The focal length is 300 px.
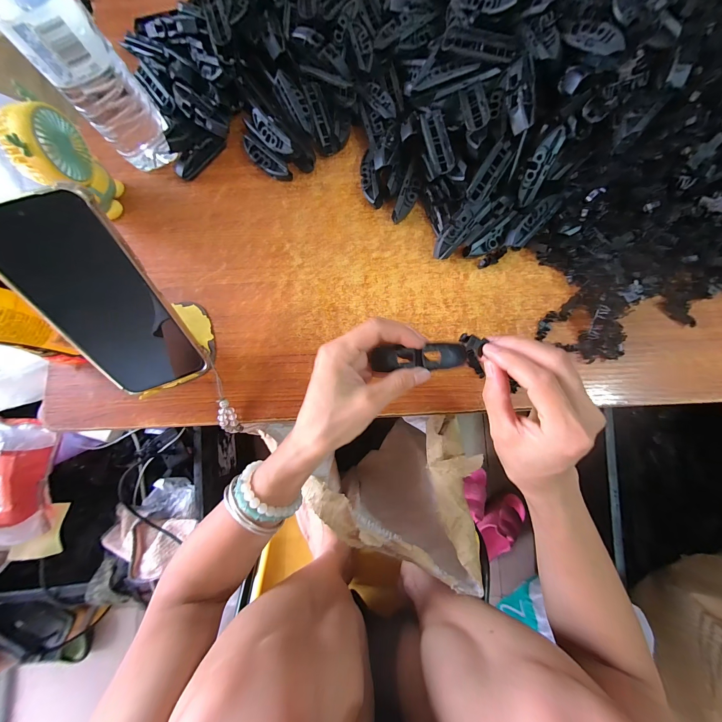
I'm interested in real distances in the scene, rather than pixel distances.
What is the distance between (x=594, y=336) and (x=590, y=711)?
0.283 m

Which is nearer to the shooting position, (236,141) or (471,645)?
(471,645)

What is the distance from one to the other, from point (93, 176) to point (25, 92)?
71mm

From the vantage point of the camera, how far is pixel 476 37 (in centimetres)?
30.2

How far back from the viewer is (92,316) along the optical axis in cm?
28.2

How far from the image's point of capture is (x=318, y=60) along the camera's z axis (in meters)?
0.346

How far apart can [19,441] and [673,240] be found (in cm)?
95.8

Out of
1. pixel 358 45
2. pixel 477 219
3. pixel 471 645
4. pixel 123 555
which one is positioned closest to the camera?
pixel 471 645

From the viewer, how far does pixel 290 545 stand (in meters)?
0.490

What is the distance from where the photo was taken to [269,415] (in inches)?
12.74

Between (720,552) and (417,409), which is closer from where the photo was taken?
(417,409)

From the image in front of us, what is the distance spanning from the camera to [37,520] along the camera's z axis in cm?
55.6

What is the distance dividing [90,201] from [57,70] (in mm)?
179

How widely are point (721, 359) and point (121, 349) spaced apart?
62.2cm

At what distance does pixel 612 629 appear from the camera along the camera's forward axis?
0.243 meters

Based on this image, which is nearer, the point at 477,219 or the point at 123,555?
the point at 477,219

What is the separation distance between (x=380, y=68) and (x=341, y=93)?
0.218 feet

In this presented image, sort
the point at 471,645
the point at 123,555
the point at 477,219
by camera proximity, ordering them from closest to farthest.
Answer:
the point at 471,645
the point at 477,219
the point at 123,555

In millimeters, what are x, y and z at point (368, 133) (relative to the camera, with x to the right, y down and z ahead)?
(9, -264, 352)

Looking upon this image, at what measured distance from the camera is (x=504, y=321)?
32.9 centimetres

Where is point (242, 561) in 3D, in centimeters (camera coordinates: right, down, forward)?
(-10.5, 17.8, 26.9)

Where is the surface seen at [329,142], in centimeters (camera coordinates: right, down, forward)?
(-3.7, -26.2, 36.3)

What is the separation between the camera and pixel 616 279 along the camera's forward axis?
0.305 meters
